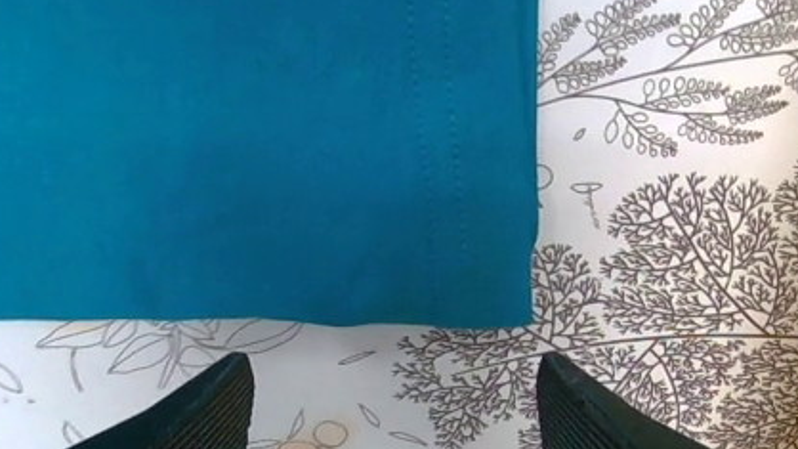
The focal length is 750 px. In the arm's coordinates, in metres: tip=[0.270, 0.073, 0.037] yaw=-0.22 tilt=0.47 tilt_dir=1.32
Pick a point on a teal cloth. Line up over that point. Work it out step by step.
Teal cloth: pixel (172, 64)
Going straight down, the gripper lands at: (392, 312)
Gap right in the image ~ -0.044 m
Gap up in the image ~ 0.056 m
Image right, in the arm's axes = (cos(yaw), sin(yaw)) = (cos(-0.22), sin(-0.22)) = (0.976, -0.218)
Image up, in the arm's axes = (-sin(yaw), cos(yaw)) = (0.218, 0.976)
Move = gap right * image right + gap up * image up = -0.044 * (0.976, -0.218) + 0.056 * (0.218, 0.976) = (-0.031, 0.064) m
Target = tip + move = (0.270, 0.073) + (-0.031, 0.064) = (0.239, 0.137) m
Length of the move = sqrt((-0.031)**2 + 0.064**2) = 0.071 m
Already lined up (within 0.02 m)? 0.071 >= 0.02, so no
